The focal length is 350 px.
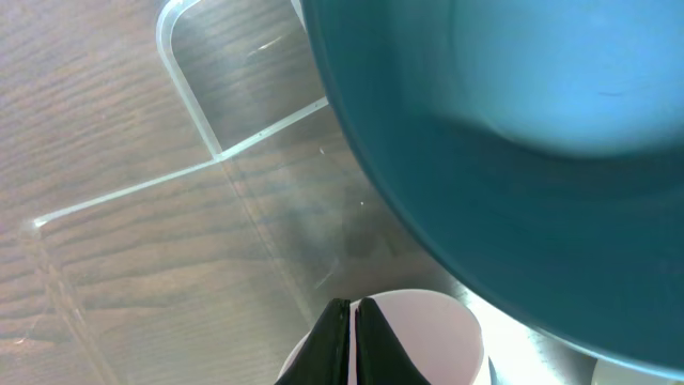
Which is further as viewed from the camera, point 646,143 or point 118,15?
point 118,15

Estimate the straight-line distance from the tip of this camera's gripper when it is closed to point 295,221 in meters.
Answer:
0.085

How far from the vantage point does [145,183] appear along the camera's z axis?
7.23 inches

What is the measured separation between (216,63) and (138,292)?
0.134 meters

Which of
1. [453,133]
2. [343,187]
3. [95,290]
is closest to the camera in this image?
[453,133]

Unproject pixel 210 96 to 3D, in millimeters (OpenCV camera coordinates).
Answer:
(-67, -48, 171)

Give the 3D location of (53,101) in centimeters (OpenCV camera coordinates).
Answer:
(-15.6, -4.9, 18.4)

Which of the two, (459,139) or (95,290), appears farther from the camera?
(95,290)

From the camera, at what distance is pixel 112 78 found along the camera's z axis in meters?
0.177

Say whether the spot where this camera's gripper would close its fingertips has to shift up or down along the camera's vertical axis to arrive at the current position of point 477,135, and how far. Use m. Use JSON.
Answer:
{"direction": "up", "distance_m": 0.057}

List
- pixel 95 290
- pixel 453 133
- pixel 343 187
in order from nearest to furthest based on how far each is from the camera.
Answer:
pixel 453 133, pixel 343 187, pixel 95 290

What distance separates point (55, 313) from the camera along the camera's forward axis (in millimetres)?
206

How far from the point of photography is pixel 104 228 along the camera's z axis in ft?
0.629

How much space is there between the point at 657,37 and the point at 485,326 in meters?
0.143

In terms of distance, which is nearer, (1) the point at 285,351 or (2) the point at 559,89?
(2) the point at 559,89

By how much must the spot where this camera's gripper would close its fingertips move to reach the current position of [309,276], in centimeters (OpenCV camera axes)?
(-1.7, 0.9, 8.3)

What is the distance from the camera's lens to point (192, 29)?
0.167m

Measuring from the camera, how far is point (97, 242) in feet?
0.636

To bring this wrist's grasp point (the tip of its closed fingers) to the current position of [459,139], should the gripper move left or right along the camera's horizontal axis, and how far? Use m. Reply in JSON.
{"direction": "right", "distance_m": 0.045}

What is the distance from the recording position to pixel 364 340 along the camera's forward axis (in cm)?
6.5

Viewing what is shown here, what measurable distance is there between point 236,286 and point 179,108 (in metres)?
0.097

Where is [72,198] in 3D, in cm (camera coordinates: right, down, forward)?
(-15.2, 0.3, 19.2)

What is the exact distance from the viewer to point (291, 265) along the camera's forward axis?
17.9 cm

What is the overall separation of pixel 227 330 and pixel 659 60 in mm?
238

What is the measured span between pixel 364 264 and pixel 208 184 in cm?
9.0

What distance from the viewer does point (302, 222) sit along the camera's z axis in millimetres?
174

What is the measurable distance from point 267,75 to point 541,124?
12.4cm
